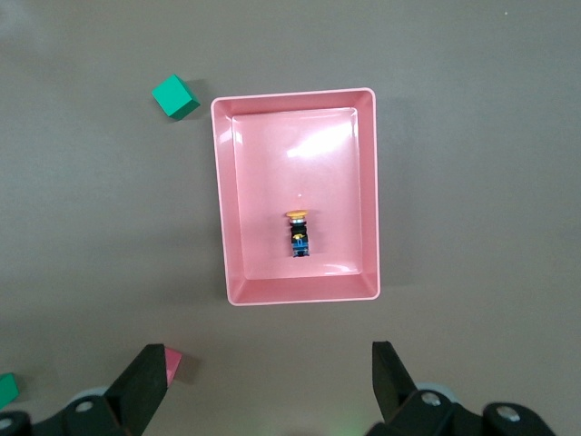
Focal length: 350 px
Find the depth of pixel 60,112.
Pixel 60,112 appears at a camera distance of 61.7 centimeters.

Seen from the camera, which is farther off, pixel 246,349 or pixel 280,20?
Measured from the camera, the farther of pixel 246,349 and pixel 280,20 is pixel 246,349.

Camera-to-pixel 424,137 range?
The z-distance from the camera to pixel 424,137 is 60.4 centimeters.

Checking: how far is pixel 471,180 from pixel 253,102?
As the crow flies, pixel 471,180 to pixel 253,102 is 39.7 centimeters.

